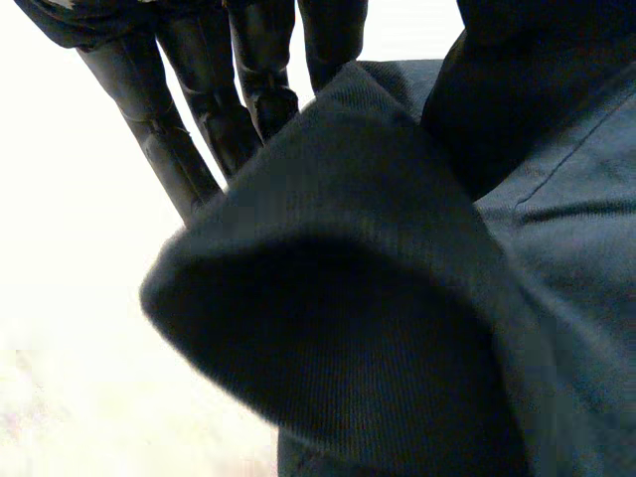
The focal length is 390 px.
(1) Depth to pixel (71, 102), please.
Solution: 0.552 meters or so.
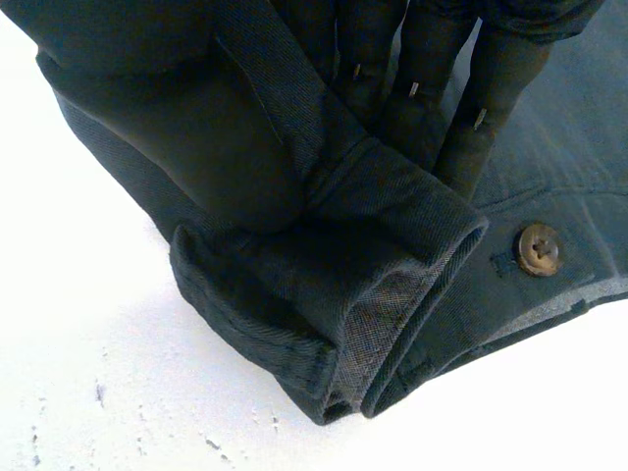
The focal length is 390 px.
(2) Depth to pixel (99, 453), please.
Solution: 0.087 meters or so.
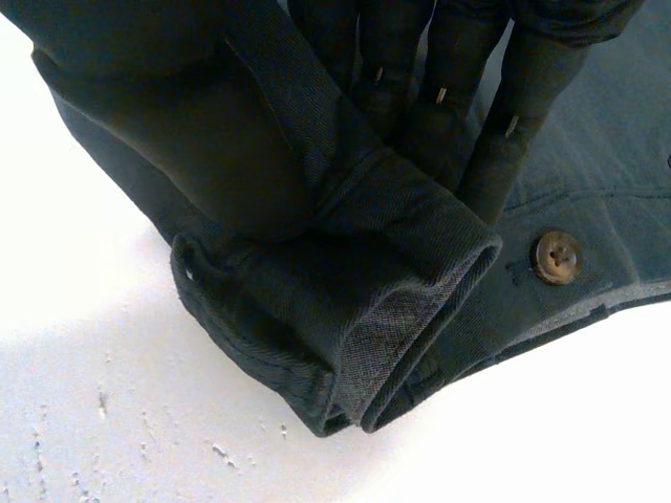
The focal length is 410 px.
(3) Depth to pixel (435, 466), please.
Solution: 0.111 meters or so.
